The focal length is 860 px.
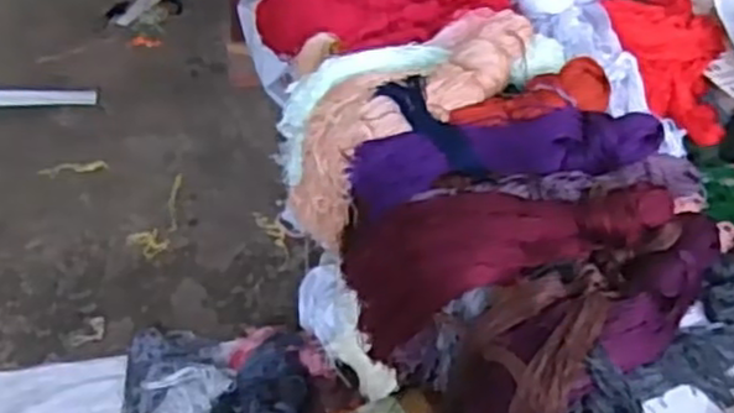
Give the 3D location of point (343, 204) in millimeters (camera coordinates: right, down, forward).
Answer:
(-28, -3, 1062)

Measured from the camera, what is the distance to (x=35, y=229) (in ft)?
6.10

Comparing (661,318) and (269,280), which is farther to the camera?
(269,280)

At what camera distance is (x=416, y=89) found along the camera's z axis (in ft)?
3.24

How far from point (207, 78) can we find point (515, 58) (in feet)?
4.46

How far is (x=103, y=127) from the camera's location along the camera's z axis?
2093 mm

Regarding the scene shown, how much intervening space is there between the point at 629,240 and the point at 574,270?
67 millimetres

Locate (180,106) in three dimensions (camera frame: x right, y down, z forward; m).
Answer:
(-0.463, -0.250, 2.167)

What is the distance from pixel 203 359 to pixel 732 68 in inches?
41.32

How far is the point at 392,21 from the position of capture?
1192mm

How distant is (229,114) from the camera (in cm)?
214.2

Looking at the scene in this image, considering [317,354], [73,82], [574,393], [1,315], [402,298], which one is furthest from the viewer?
[73,82]

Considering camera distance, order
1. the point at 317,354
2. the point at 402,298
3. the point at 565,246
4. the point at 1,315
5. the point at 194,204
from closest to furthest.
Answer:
the point at 565,246
the point at 402,298
the point at 317,354
the point at 1,315
the point at 194,204

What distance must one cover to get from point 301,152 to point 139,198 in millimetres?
874

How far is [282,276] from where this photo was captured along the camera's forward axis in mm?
1794

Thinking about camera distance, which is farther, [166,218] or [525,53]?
[166,218]

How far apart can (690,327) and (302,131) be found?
0.53 metres

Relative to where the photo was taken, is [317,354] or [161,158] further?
[161,158]

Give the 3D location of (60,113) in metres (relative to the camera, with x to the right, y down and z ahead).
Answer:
(-0.747, -0.230, 2.150)

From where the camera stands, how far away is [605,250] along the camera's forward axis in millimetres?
921

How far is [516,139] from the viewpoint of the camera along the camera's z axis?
3.199 feet

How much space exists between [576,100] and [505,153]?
10.8 centimetres

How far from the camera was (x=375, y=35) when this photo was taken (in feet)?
3.90
